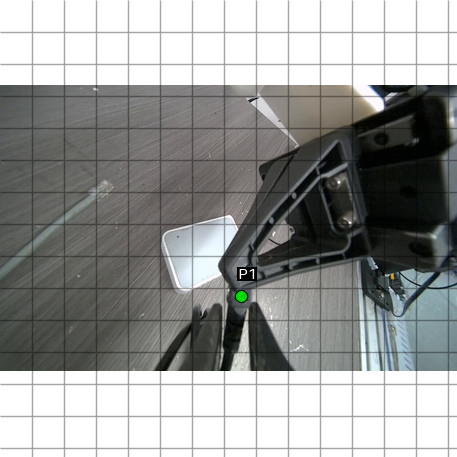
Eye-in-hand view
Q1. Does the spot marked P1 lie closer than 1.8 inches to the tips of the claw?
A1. yes

